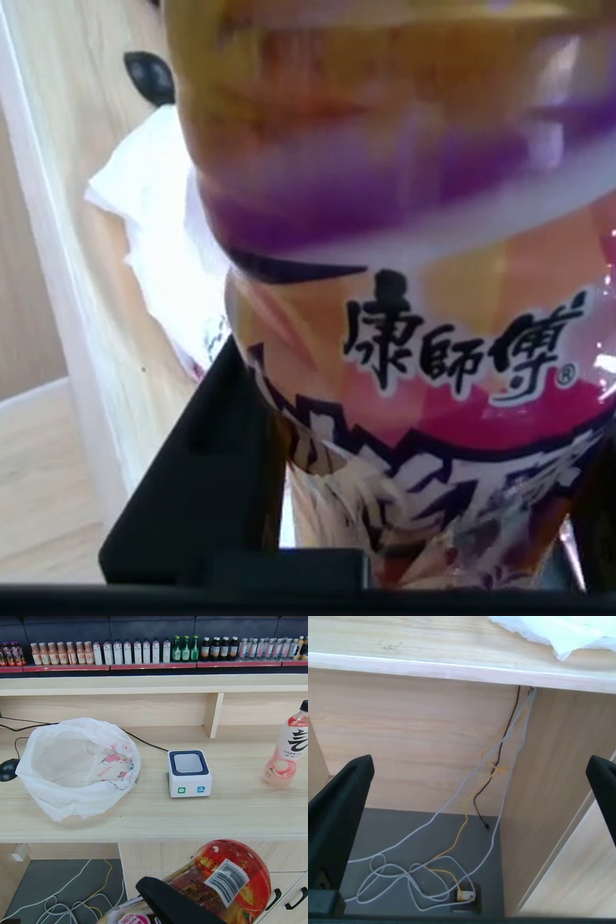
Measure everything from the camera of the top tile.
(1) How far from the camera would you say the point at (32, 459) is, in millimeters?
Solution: 339 millimeters.
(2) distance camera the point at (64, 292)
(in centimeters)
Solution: 38.6 centimeters.
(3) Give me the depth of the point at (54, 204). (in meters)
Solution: 0.411 meters.
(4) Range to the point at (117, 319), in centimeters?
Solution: 42.6 centimeters.
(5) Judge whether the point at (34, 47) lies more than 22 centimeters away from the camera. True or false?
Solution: True.
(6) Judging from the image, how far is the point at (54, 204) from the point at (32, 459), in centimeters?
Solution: 17.6 centimeters.
